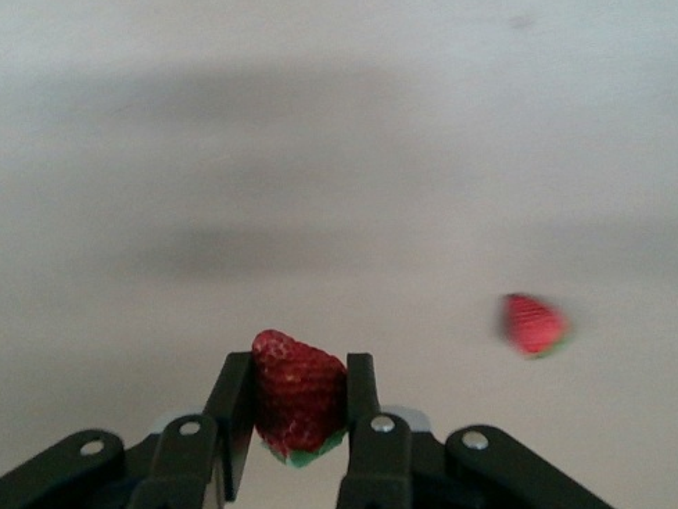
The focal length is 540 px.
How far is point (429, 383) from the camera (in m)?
0.337
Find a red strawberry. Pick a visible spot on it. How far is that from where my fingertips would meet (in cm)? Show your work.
Where the fingertips would meet: at (299, 380), depth ≈ 16.4 cm
Red strawberry: at (296, 386), depth ≈ 14.6 cm
Ahead = object depth - fingertip depth = 14.6 - 16.4 = -1.8 cm
Right of the fingertips ≈ 0.0 cm
Down from the fingertips ≈ -0.5 cm
Total distance = √(ahead² + right² + down²) = √((-1.8)² + 0.0² + (-0.5)²) = 1.9 cm
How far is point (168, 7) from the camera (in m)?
0.292
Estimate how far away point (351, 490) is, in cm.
8.9
